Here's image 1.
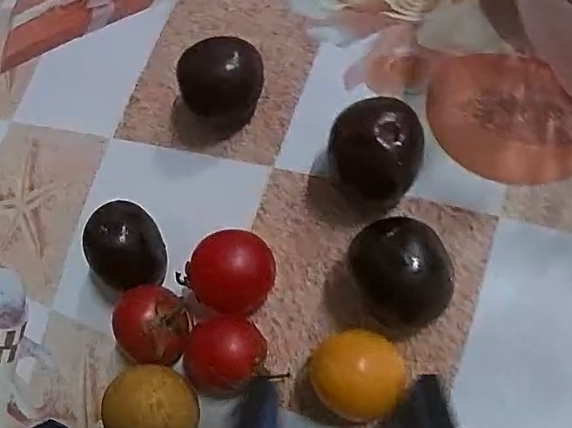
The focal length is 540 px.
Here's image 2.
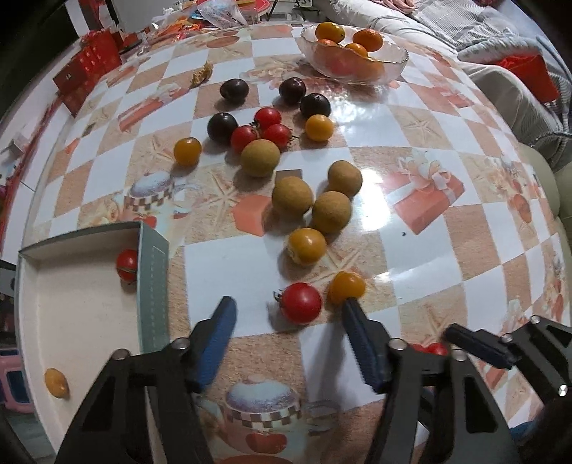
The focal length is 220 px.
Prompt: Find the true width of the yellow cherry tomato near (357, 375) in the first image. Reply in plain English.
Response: About 2.3cm.

